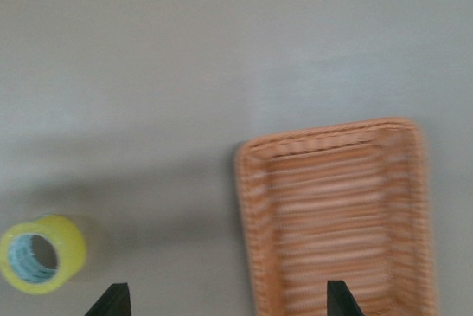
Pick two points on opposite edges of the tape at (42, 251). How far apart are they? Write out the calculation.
Physical size ≈ 10.2 cm
Opposite edges: (31, 222), (53, 290)
Apparent size = √((53 − 31)² + (290 − 222)²) = 71 px
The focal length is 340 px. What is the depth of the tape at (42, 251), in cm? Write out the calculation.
Distance = focal length × physical size ÷ apparent size = 340 × 10.2 ÷ 71 = 48.8 cm
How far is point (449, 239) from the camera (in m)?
0.51
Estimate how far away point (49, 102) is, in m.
0.50
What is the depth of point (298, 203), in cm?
50.3
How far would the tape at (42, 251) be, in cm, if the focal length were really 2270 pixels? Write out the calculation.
Distance = focal length × physical size ÷ apparent size = 2270 × 10.2 ÷ 71 = 326.1 cm
